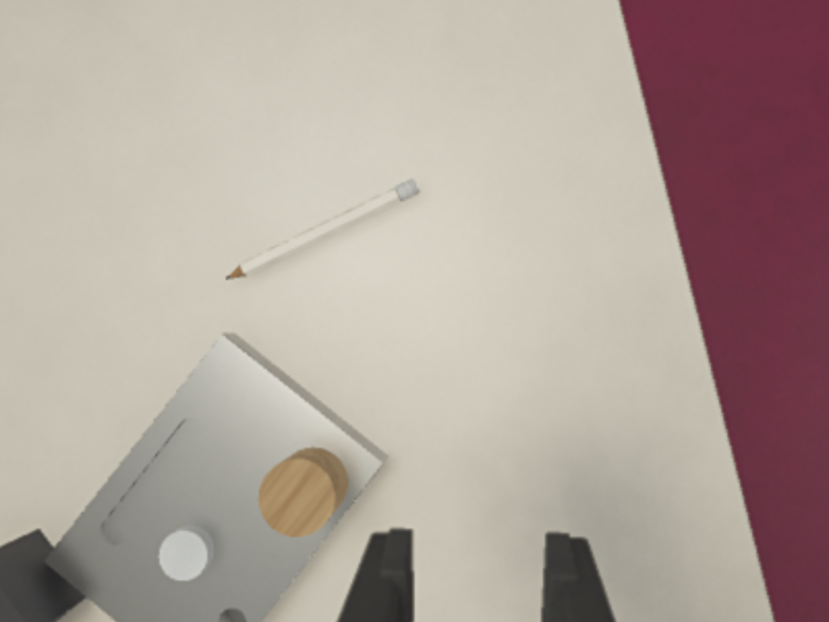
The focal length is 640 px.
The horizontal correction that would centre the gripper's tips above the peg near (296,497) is 0.117 metres.
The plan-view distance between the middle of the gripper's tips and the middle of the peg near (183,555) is 0.202 metres.
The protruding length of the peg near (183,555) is 0.010 metres.
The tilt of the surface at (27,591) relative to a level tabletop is 90°.
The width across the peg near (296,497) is 0.044 metres.
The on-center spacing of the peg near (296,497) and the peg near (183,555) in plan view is 0.086 metres.
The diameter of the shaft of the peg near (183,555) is 0.030 metres.
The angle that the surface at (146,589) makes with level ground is 0°.
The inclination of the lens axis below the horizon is 83°.
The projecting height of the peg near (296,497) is 0.033 metres.
